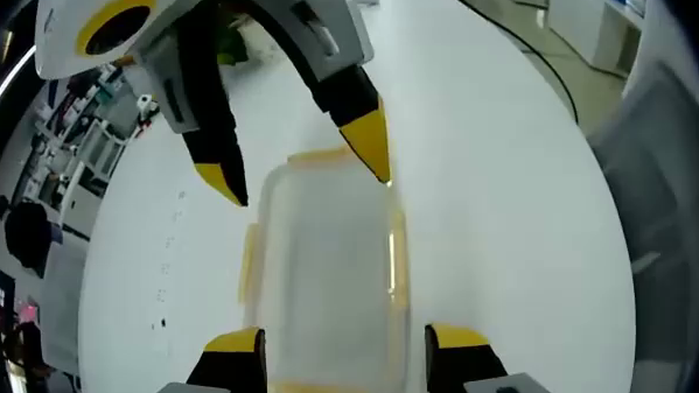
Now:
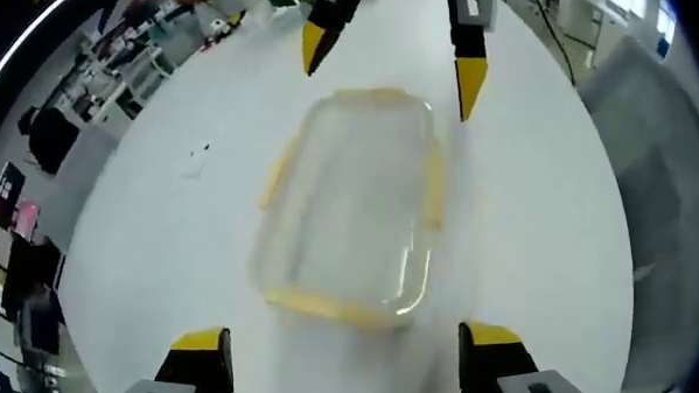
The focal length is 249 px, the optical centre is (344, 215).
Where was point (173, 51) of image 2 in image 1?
[119, 120]
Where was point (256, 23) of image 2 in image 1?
hidden
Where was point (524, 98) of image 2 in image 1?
[530, 193]
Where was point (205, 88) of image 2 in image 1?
[141, 209]
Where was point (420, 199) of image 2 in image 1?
out of view
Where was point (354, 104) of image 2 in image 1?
[300, 272]
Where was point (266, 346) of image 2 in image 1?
out of view
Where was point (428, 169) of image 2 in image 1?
[408, 375]
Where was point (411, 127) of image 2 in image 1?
[381, 312]
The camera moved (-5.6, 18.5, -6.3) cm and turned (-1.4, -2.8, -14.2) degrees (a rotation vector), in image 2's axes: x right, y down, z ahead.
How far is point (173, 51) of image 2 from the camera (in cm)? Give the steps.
In image 1: (119, 120)
Lens distortion: too large to triangulate
Depth by eye ≈ 177.4 cm
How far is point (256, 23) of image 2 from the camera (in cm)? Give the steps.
In image 1: hidden, so can't triangulate
Depth by eye ≈ 66.3 cm
